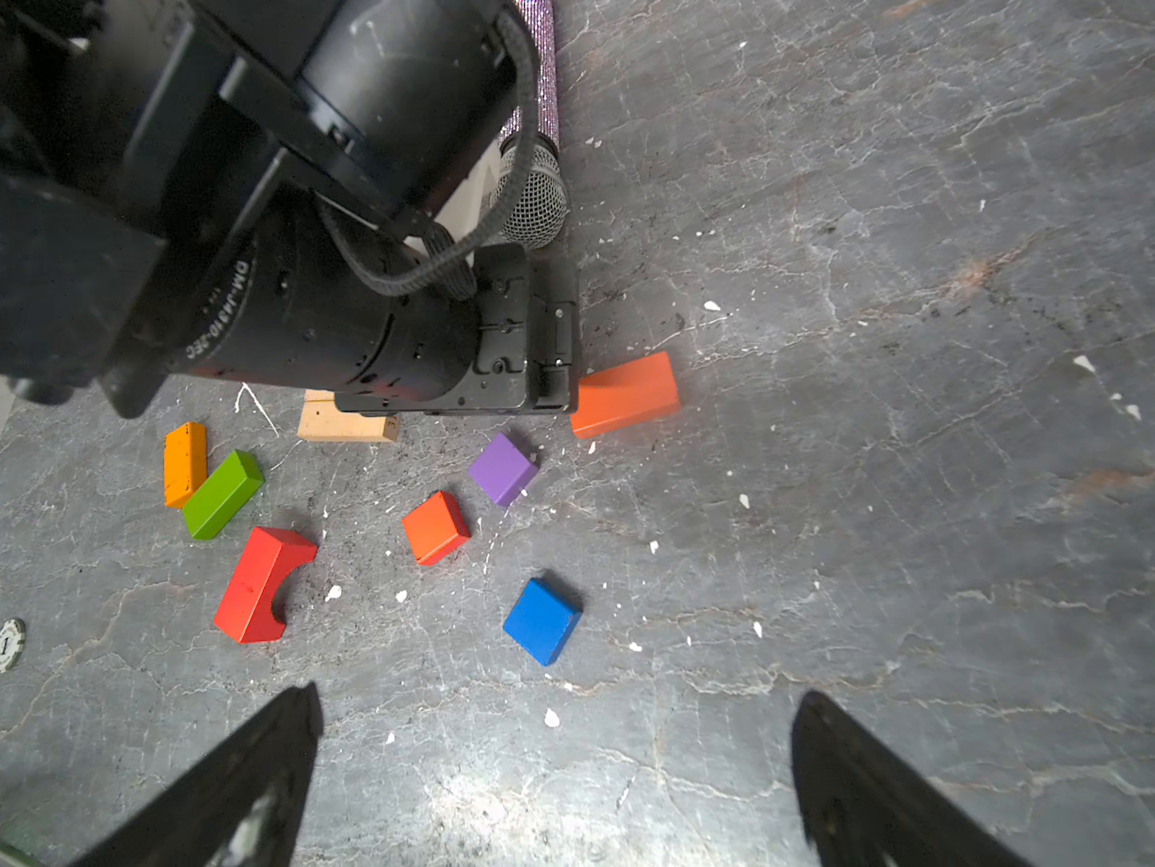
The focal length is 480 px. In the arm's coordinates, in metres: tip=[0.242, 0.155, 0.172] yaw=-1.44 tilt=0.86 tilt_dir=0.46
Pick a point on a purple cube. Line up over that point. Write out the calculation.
Purple cube: at (499, 471)
Where the gripper would land: (664, 650)
Gap right in the image ≈ -0.085 m
Gap up in the image ≈ 0.089 m
Image right, in the arm's axes = (cos(yaw), sin(yaw)) = (cos(-1.44), sin(-1.44)) = (0.130, -0.991)
Image up, in the arm's axes = (-sin(yaw), cos(yaw)) = (0.991, 0.130)
Move = gap right × image right + gap up × image up = -0.085 × (0.130, -0.991) + 0.089 × (0.991, 0.130) = (0.077, 0.096) m
Target = tip + move = (0.242, 0.155) + (0.077, 0.096) = (0.319, 0.251) m
Length of the move = √(0.077² + 0.096²) = 0.123 m
Lined up before moving (within 0.02 m)? 0.123 ≥ 0.02, so no
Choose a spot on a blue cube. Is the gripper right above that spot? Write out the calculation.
Blue cube: at (543, 618)
Where the gripper would land: (664, 650)
Gap right in the image ≈ -0.059 m
Gap up in the image ≈ 0.014 m
Image right, in the arm's axes = (cos(yaw), sin(yaw)) = (cos(-1.44), sin(-1.44)) = (0.130, -0.991)
Image up, in the arm's axes = (-sin(yaw), cos(yaw)) = (0.991, 0.130)
Move = gap right × image right + gap up × image up = -0.059 × (0.130, -0.991) + 0.014 × (0.991, 0.130) = (0.006, 0.060) m
Target = tip + move = (0.242, 0.155) + (0.006, 0.060) = (0.248, 0.215) m
Length of the move = √(0.006² + 0.060²) = 0.060 m
Lined up (within 0.02 m)? 0.060 ≥ 0.02, so no
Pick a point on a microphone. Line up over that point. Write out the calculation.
Microphone: at (538, 214)
Where the gripper would land: (664, 650)
Gap right in the image ≈ -0.052 m
Gap up in the image ≈ 0.230 m
Image right, in the arm's axes = (cos(yaw), sin(yaw)) = (cos(-1.44), sin(-1.44)) = (0.130, -0.991)
Image up, in the arm's axes = (-sin(yaw), cos(yaw)) = (0.991, 0.130)
Move = gap right × image right + gap up × image up = -0.052 × (0.130, -0.991) + 0.230 × (0.991, 0.130) = (0.221, 0.081) m
Target = tip + move = (0.242, 0.155) + (0.221, 0.081) = (0.463, 0.236) m
Length of the move = √(0.221² + 0.081²) = 0.235 m
Lined up before moving (within 0.02 m)? 0.235 ≥ 0.02, so no
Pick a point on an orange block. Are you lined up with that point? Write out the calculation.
Orange block: at (629, 392)
Where the gripper would land: (664, 650)
Gap right in the image ≈ -0.007 m
Gap up in the image ≈ 0.122 m
Image right, in the arm's axes = (cos(yaw), sin(yaw)) = (cos(-1.44), sin(-1.44)) = (0.130, -0.991)
Image up, in the arm's axes = (-sin(yaw), cos(yaw)) = (0.991, 0.130)
Move = gap right × image right + gap up × image up = -0.007 × (0.130, -0.991) + 0.122 × (0.991, 0.130) = (0.120, 0.023) m
Target = tip + move = (0.242, 0.155) + (0.120, 0.023) = (0.362, 0.178) m
Length of the move = √(0.120² + 0.023²) = 0.122 m
Lined up (within 0.02 m)? 0.122 ≥ 0.02, so no
